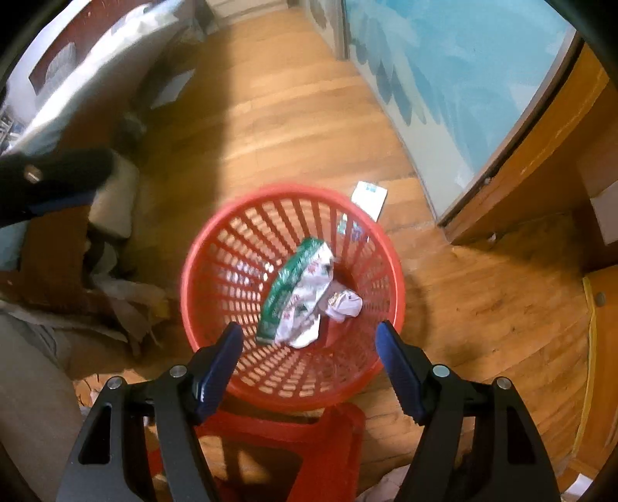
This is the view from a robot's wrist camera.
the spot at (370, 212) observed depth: 50.7 cm
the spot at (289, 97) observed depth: 63.0 cm
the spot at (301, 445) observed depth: 30.5 cm
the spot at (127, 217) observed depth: 61.2 cm
